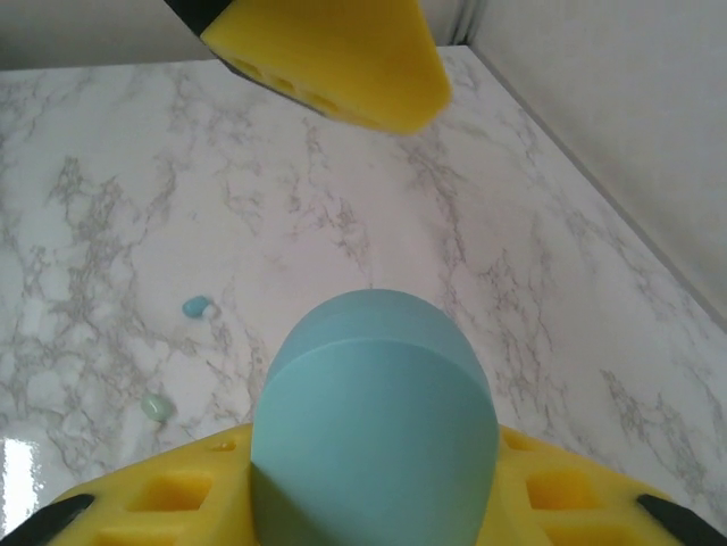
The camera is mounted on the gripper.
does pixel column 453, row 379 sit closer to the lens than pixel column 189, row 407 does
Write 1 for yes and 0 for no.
1
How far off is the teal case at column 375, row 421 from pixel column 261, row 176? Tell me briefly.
Around 18.0 inches, point to point.
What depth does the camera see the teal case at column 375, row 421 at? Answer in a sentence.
The teal case at column 375, row 421 sits about 2.6 inches away.
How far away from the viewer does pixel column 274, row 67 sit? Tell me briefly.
Depth: 4.3 inches.
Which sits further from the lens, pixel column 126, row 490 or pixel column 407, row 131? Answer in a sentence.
The farther one is pixel column 407, row 131.
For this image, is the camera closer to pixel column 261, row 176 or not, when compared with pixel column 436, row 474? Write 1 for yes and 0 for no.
0
